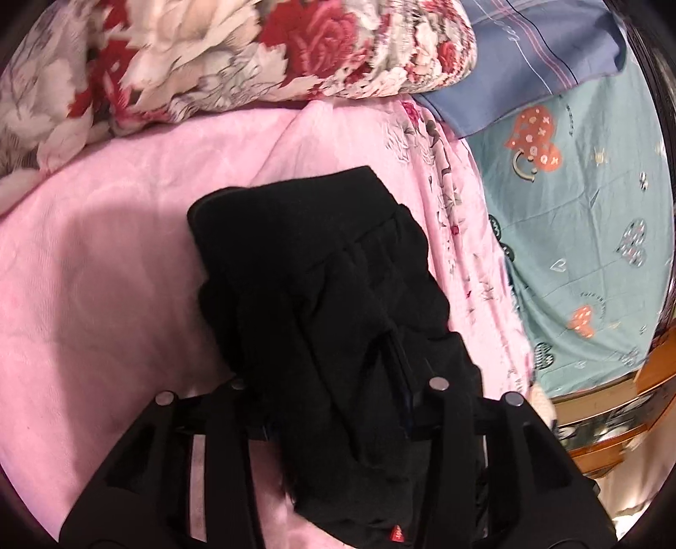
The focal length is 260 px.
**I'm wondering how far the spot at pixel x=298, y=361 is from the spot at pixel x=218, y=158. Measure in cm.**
10.0 cm

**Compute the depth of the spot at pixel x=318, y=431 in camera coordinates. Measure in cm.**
7.7 cm

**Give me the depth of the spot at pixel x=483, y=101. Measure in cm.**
36.8 cm

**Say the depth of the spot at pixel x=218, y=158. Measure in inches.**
4.3 in

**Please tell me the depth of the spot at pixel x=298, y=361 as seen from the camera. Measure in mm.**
83 mm

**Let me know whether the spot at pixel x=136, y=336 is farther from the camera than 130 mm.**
No

